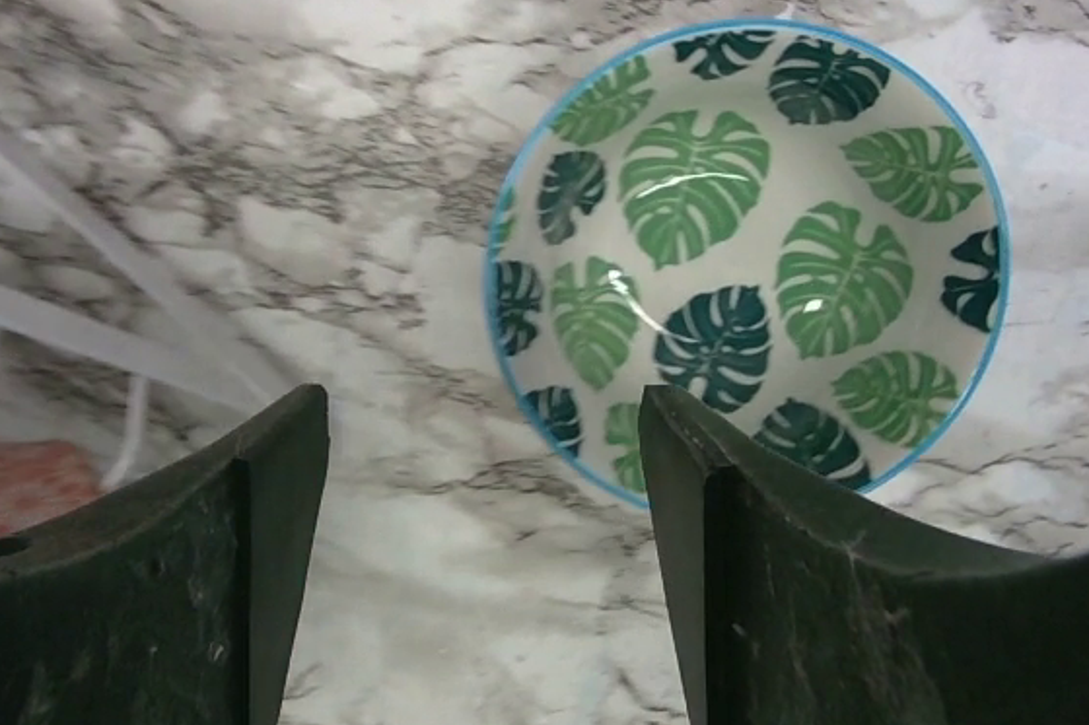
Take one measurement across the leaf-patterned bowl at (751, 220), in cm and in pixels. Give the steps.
Real size ≈ 12.1 cm
Edge pixels: (486, 276), (1004, 240)
Size in the image = √((1004 - 486)² + (276 - 240)²) = 519 px
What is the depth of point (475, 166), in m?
0.235
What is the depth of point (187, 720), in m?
0.083
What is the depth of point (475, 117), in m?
0.233
